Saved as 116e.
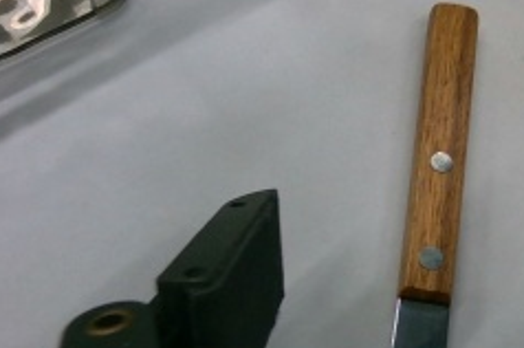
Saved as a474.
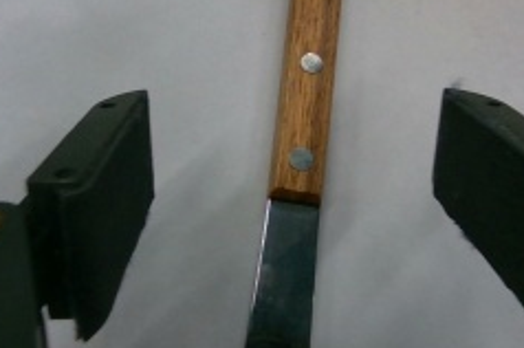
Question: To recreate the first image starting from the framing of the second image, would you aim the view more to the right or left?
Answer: left

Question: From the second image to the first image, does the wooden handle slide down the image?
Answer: yes

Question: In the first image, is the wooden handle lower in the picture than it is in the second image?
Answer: yes

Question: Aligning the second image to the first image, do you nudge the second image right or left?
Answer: right

